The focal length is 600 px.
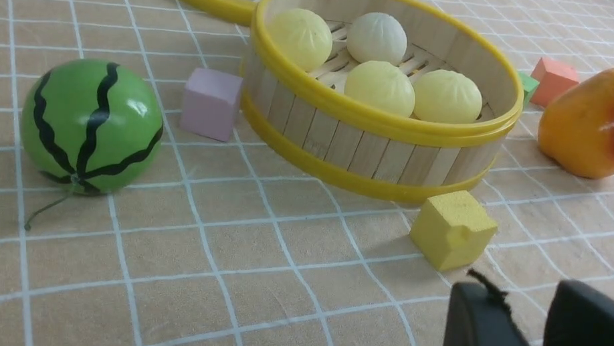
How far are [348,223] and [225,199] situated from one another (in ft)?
0.271

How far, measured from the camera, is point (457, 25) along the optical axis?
1.755ft

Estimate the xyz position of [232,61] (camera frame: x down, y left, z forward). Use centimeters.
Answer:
(-9.6, 6.4, 51.7)

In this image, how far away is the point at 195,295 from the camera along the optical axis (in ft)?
1.042

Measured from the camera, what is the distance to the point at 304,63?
0.455 m

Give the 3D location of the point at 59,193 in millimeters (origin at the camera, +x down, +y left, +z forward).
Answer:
(12, 143, 346)

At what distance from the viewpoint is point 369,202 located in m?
0.422

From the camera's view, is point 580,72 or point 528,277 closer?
point 528,277

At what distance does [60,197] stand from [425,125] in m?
0.227

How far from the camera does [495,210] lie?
453 millimetres

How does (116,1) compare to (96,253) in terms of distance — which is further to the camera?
(116,1)

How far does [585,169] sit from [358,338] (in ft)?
0.905

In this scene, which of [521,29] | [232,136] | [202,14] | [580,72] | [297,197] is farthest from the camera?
[521,29]

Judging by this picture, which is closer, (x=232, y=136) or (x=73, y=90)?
(x=73, y=90)

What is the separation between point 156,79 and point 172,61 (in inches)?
1.33

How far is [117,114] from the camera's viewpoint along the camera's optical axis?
32.1 cm

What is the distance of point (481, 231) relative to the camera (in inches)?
14.73

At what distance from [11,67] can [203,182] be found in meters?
0.167

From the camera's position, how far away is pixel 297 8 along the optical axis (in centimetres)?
47.9

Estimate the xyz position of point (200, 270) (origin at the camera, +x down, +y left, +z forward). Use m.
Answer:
(0.054, 0.059, 0.333)

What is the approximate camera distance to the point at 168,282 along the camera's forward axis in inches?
12.57

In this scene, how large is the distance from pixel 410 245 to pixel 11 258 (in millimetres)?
238

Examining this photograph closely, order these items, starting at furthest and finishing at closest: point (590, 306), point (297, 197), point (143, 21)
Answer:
point (143, 21)
point (297, 197)
point (590, 306)
